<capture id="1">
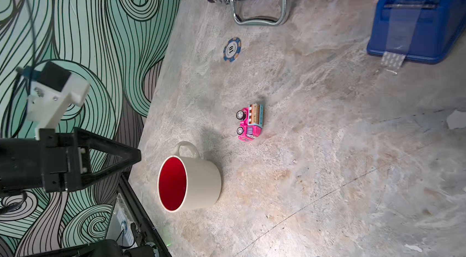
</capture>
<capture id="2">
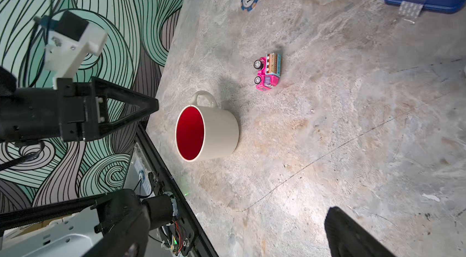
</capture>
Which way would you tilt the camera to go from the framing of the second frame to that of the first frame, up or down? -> Up
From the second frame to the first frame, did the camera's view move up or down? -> Up
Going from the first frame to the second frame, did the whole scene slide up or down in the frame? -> Up
